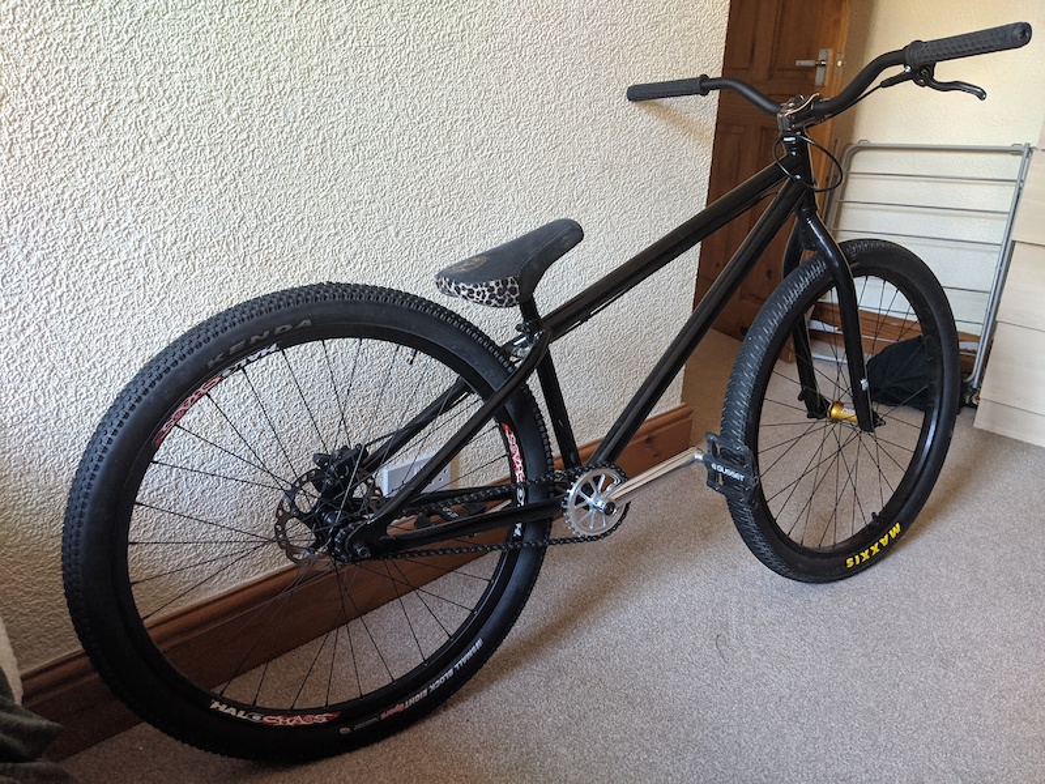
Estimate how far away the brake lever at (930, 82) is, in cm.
116.0
